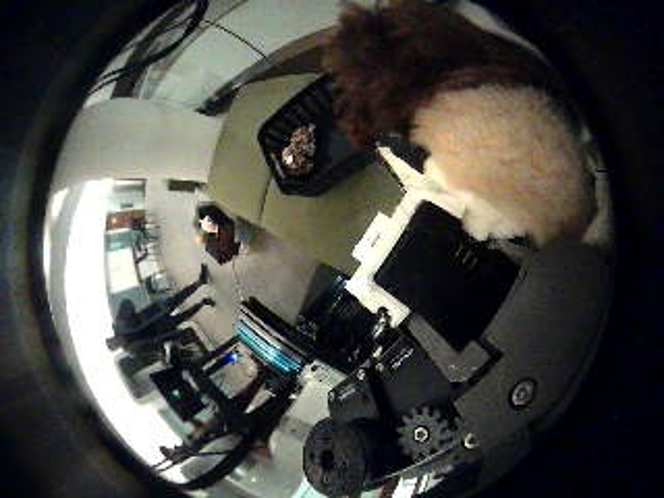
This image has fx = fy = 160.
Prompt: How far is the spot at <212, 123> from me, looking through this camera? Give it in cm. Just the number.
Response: 78.7

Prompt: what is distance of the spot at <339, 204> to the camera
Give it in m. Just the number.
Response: 0.515

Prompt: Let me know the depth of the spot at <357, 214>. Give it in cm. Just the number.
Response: 49.8

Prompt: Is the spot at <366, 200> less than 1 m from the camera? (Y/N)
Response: Y

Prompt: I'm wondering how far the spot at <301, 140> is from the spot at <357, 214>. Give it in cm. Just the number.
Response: 30.6

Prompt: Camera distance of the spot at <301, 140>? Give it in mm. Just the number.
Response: 437

